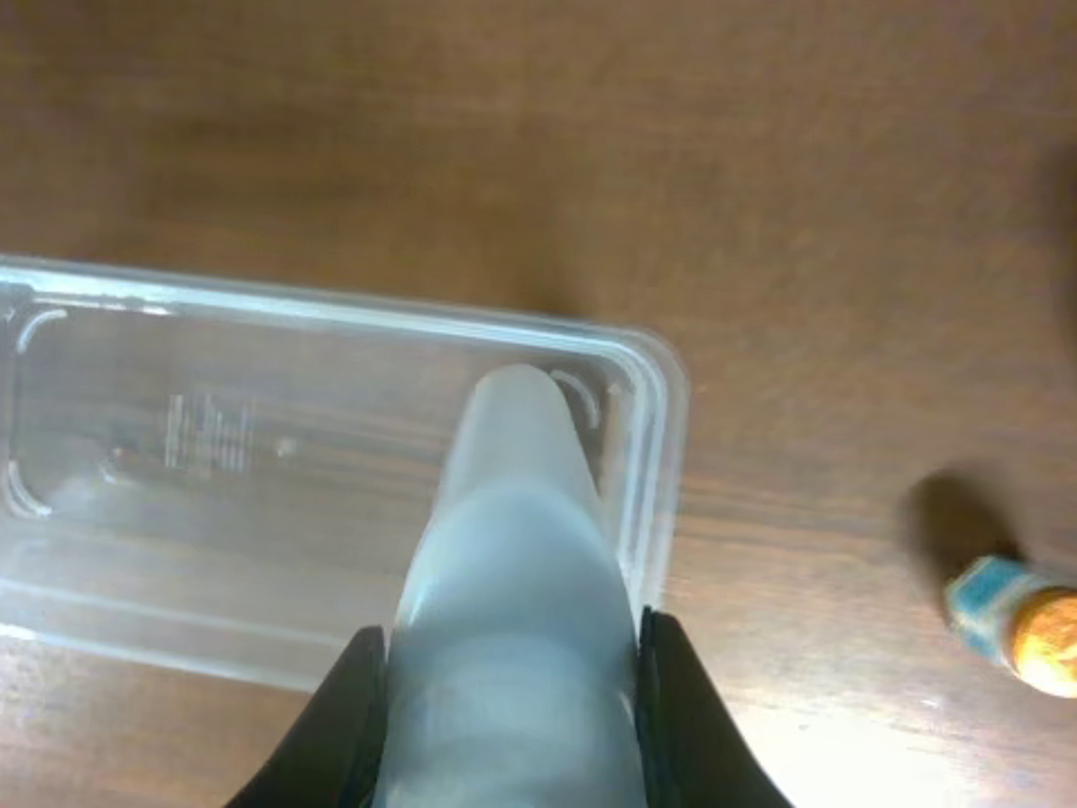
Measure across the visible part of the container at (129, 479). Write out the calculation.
Physical size ≈ 19.0 cm
Edge pixels: (195, 669), (239, 283)
Size in the image = sqrt((239 - 195)^2 + (669 - 283)^2) = 388 px
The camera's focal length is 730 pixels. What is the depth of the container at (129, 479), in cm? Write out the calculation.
Distance = focal length * physical size / size in the image = 730 * 19.0 / 388 = 35.7 cm
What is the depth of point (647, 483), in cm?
32.9
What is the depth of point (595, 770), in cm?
7.1
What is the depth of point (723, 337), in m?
0.324
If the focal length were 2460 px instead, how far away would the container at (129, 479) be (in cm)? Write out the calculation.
Distance = focal length * physical size / size in the image = 2460 * 19.0 / 388 = 120.5 cm
